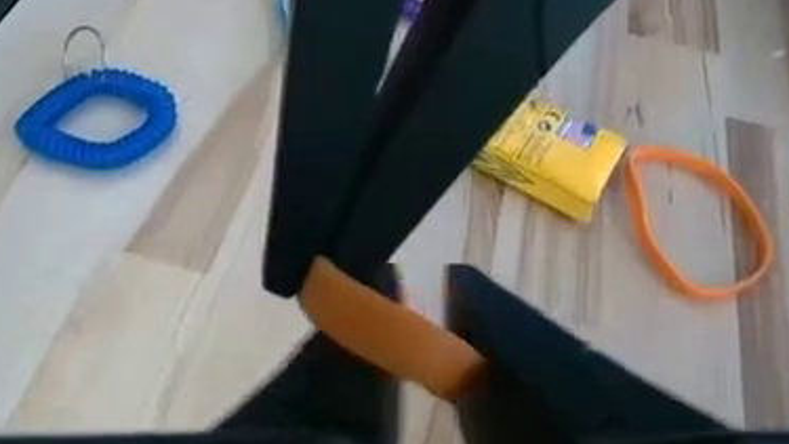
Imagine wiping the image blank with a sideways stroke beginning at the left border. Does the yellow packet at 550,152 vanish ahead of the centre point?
No.
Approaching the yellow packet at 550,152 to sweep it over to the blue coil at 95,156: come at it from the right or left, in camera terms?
Right.
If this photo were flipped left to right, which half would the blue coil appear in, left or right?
Right.
